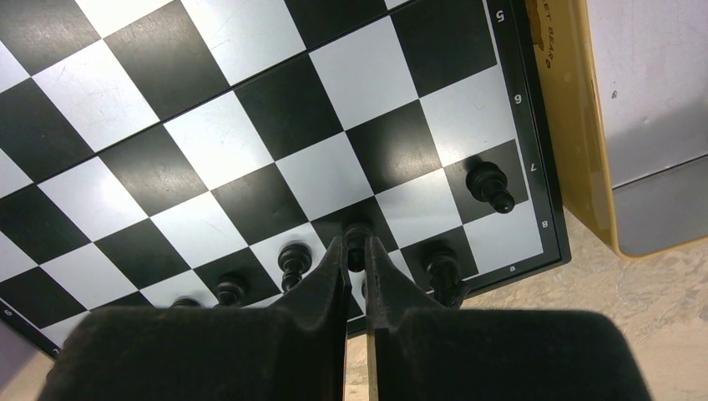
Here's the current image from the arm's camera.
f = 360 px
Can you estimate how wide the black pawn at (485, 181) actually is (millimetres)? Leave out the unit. 15
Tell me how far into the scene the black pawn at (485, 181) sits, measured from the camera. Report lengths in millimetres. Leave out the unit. 151
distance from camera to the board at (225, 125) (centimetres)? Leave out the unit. 14.1
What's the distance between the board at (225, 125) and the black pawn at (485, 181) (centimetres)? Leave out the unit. 10.8
